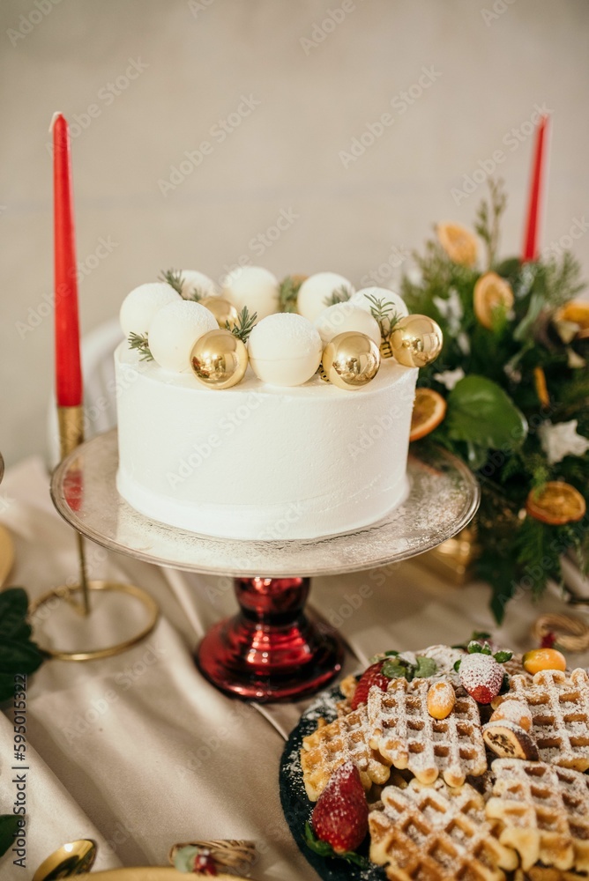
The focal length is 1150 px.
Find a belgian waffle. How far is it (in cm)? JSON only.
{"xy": [426, 733], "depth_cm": 69.8}
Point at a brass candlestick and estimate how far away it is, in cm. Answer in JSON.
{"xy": [87, 586], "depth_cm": 90.4}
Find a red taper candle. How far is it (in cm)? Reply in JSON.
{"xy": [64, 274], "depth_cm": 79.4}
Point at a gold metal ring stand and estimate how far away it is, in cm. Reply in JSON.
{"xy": [79, 608], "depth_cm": 92.1}
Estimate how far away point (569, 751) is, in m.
0.689
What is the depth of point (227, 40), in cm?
118.2
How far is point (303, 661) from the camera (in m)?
0.862
